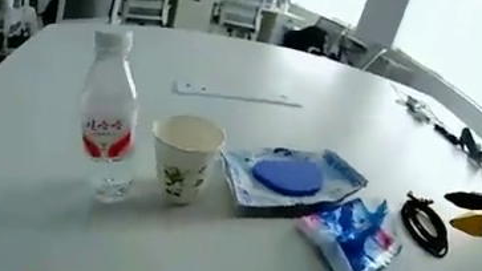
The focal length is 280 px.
Operator: To put a marker next to the blue wipes packet near (353,234) on the side farthest from the white paper cup, should it go on the left or right of the blue wipes packet near (353,234) in the photo? Format: JSON
Robot: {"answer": "right"}
Operator: If a vertical line swept across the image from right to left, which would it hit last: the blue wipes packet near (353,234) or the white paper cup? Format: JSON
Robot: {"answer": "the white paper cup"}
